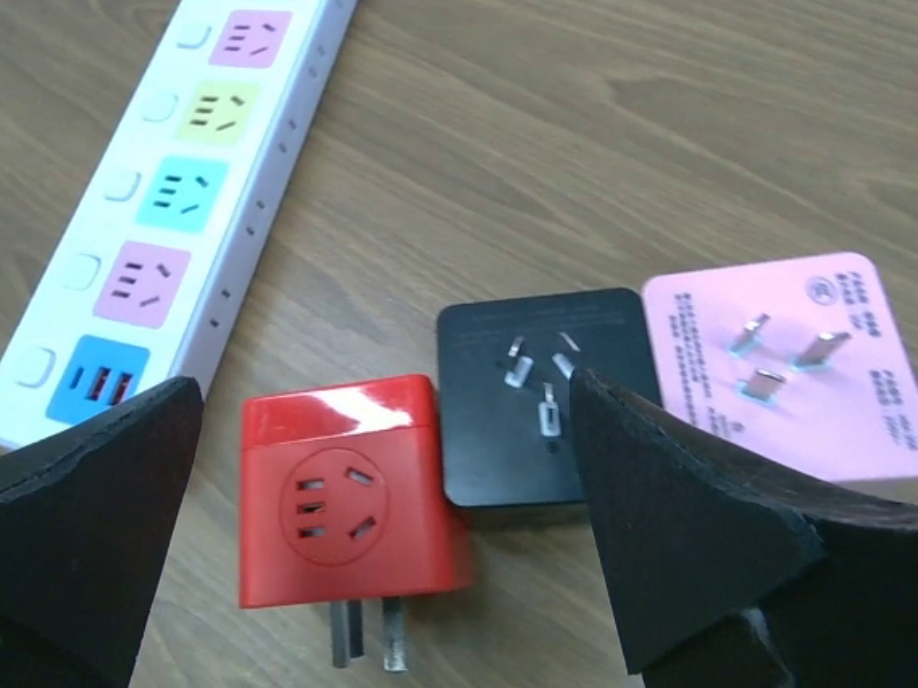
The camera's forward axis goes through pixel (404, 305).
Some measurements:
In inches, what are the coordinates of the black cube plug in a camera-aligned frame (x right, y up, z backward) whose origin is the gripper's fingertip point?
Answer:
(1.4, 0.2, -1.3)
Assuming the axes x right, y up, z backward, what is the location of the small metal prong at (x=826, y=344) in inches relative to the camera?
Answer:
(4.1, -0.4, -6.1)
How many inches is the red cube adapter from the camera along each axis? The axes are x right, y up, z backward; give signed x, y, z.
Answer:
(-0.6, -2.2, -6.7)
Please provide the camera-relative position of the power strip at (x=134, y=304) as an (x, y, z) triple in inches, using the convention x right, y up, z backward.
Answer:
(-4.1, 0.0, -9.8)
